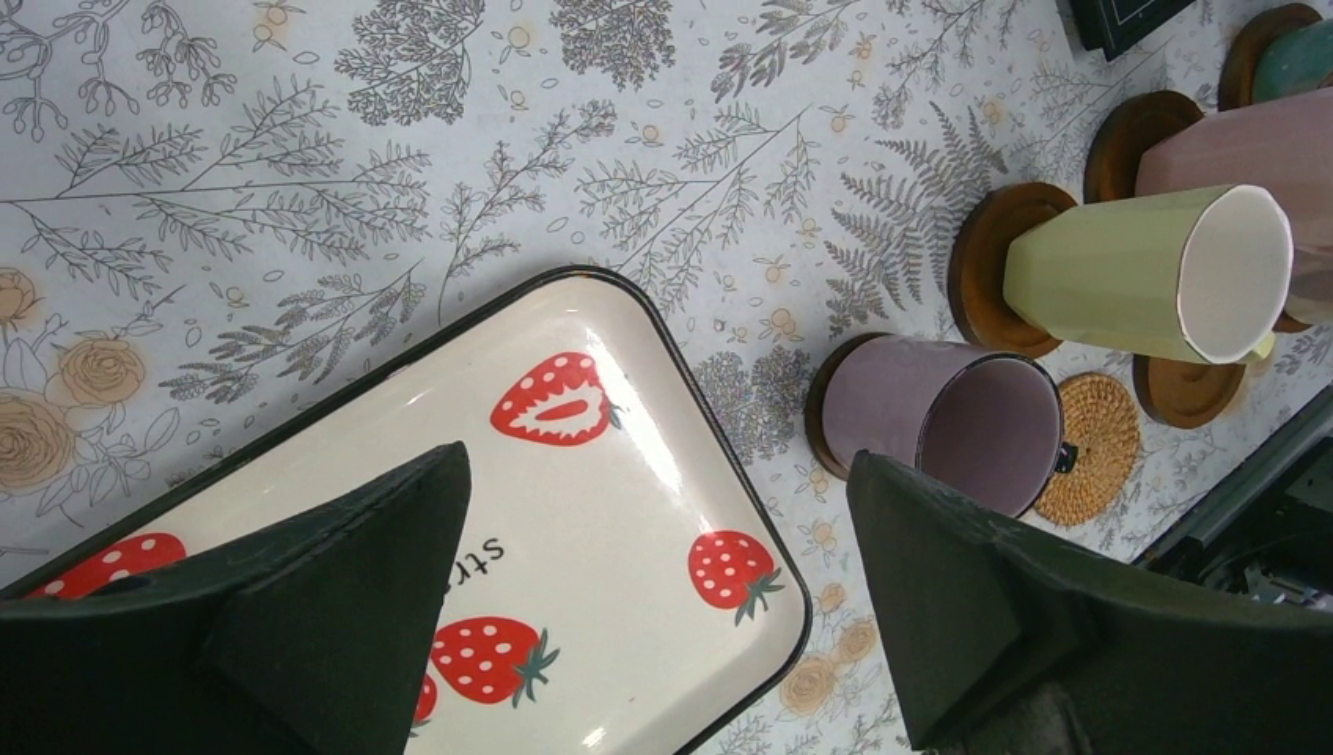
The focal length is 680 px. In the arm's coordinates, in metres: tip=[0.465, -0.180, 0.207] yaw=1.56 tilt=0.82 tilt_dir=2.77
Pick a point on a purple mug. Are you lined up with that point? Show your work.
Purple mug: at (987, 455)
Going straight down, the gripper lands at: (525, 380)
Offset right in the image ≈ 0.230 m
Offset up in the image ≈ -0.043 m
Image right, in the arm's axes = (cos(yaw), sin(yaw)) = (cos(1.56), sin(1.56)) = (0.011, 1.000)
Image up, in the arm's axes = (-sin(yaw), cos(yaw)) = (-1.000, 0.011)
Move = offset right × image right + offset up × image up = 0.230 × (0.011, 1.000) + (-0.043) × (-1.000, 0.011) = (0.046, 0.230) m
Goal = tip + move = (0.465, -0.180) + (0.046, 0.230) = (0.511, 0.050) m
Length of the move = √(0.046² + 0.230²) = 0.235 m
Lined up (within 0.02 m)? 0.235 ≥ 0.02, so no
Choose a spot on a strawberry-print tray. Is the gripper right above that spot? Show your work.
Strawberry-print tray: at (626, 614)
Going straight down, the gripper lands at: (525, 380)
Offset right in the image ≈ 0.051 m
Offset up in the image ≈ -0.128 m
Image right, in the arm's axes = (cos(yaw), sin(yaw)) = (cos(1.56), sin(1.56)) = (0.011, 1.000)
Image up, in the arm's axes = (-sin(yaw), cos(yaw)) = (-1.000, 0.011)
Move = offset right × image right + offset up × image up = 0.051 × (0.011, 1.000) + (-0.128) × (-1.000, 0.011) = (0.129, 0.050) m
Goal = tip + move = (0.465, -0.180) + (0.129, 0.050) = (0.594, -0.130) m
Length of the move = √(0.129² + 0.050²) = 0.138 m
Lined up (within 0.02 m)? 0.138 ≥ 0.02, so no
